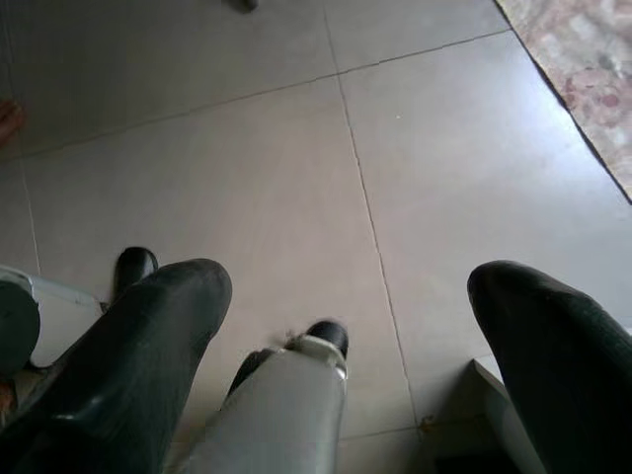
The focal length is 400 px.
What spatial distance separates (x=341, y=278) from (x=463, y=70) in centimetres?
39.0

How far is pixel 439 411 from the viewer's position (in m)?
0.610

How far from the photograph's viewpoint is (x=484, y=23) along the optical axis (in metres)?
0.644

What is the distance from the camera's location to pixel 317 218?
647 millimetres

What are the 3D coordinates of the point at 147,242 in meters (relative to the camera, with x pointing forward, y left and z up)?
(0.671, 0.290, -0.016)

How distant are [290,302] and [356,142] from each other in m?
0.281

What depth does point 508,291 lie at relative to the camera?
0.279 ft

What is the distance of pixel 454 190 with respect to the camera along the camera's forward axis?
0.628 m

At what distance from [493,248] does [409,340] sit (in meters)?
0.193

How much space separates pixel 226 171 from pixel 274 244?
0.147 meters

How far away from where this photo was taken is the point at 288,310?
0.642m

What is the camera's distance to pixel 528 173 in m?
0.622

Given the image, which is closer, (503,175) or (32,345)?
(32,345)

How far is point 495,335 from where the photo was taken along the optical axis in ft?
0.300

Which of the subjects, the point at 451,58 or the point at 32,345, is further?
the point at 451,58

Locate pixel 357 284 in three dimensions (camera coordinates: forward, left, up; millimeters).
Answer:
(634, -62, -83)

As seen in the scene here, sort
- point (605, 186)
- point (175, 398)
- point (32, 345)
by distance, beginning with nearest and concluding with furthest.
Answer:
1. point (175, 398)
2. point (32, 345)
3. point (605, 186)
